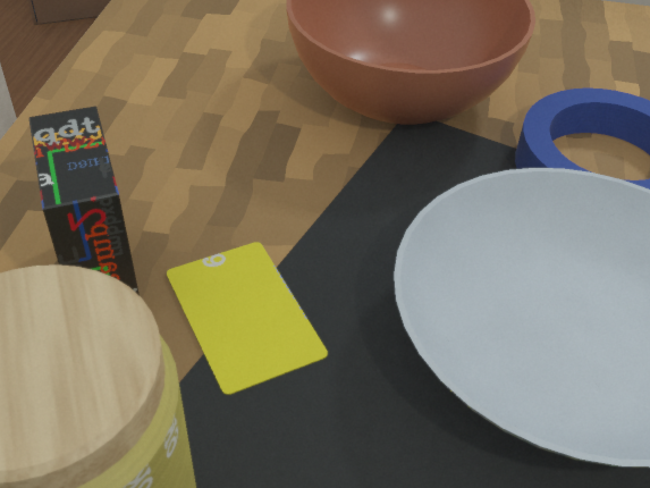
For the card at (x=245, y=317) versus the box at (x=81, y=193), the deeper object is the card.
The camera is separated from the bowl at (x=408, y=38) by 0.566 metres.
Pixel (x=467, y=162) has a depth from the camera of 0.488 metres.
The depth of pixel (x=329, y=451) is 0.343 metres.
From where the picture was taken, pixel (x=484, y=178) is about 0.417 metres away.
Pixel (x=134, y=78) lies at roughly 0.542 metres from the camera.
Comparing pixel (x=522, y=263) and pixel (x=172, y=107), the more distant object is pixel (x=172, y=107).
